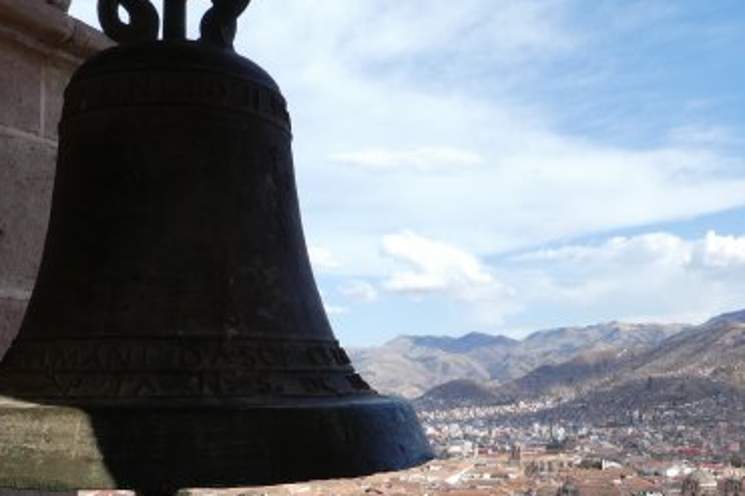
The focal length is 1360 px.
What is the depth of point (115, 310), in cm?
210.3
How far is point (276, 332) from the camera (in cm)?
211.2
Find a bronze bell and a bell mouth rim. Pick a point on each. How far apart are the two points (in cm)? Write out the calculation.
Bronze bell: at (173, 304), depth ~ 208.9 cm
Bell mouth rim: at (169, 440), depth ~ 190.7 cm
Difference in the image plane ~ 21.0 cm
Depth difference = 208.9 - 190.7 = 18.2 cm
Total distance = sqrt(difference in the image plane**2 + depth difference**2) = sqrt(21.0**2 + 18.2**2) = 27.8 cm
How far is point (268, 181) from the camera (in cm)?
222.6
